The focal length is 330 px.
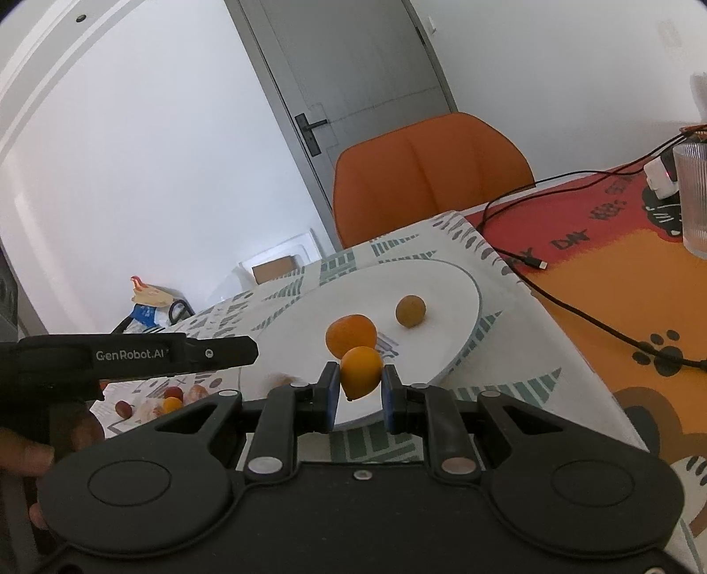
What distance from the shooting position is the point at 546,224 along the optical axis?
0.372 meters

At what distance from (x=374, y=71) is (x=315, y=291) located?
153.7 centimetres

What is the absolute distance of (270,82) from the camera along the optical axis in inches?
54.56

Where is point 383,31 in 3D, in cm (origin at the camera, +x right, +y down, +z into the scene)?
(10.4, -133.9, 129.7)

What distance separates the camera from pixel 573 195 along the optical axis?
0.414 m

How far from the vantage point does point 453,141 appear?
2.362 ft

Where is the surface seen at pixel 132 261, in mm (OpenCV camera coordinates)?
(-1488, -201, 1746)

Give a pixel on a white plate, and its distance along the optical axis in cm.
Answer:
(442,283), 27.9 cm

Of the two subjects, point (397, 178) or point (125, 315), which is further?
point (125, 315)

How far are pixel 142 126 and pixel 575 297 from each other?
209.6cm

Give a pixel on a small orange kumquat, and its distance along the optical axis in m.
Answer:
(360, 371), 0.128 m

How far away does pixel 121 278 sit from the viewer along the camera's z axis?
1.784m

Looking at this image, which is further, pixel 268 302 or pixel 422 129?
pixel 422 129

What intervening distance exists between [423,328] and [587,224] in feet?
0.843

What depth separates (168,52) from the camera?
123.1cm

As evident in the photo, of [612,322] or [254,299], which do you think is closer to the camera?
[612,322]

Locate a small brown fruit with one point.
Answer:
(410,311)

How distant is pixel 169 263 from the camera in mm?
1775

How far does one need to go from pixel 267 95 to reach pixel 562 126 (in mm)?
1362

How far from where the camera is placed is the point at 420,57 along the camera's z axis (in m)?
1.369
